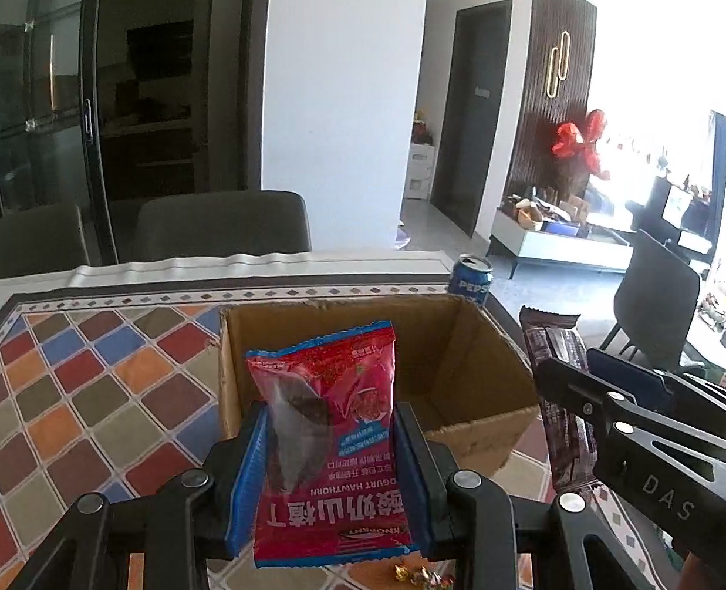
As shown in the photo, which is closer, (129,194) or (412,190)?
(129,194)

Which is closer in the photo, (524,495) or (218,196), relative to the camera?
(524,495)

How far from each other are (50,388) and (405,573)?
0.478 metres

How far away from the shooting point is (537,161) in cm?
235.9

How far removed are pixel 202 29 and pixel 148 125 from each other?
1962mm

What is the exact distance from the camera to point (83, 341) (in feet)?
1.379

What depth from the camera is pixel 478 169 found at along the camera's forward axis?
3054 mm

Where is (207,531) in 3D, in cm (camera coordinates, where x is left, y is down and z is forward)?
(3.1, 4.8, 5.7)

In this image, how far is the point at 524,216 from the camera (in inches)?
86.41

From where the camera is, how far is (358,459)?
104 mm

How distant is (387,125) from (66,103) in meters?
2.787

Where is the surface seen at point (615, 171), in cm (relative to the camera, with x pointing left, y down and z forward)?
(-222.1, -110.4, 246.0)

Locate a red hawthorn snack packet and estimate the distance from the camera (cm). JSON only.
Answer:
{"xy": [331, 443], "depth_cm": 10.6}

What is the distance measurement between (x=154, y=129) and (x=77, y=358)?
10.140 ft

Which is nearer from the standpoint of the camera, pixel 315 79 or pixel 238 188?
pixel 315 79

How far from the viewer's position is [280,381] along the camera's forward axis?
0.113 m

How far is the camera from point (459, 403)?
1.182 feet

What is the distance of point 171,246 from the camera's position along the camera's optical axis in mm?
660
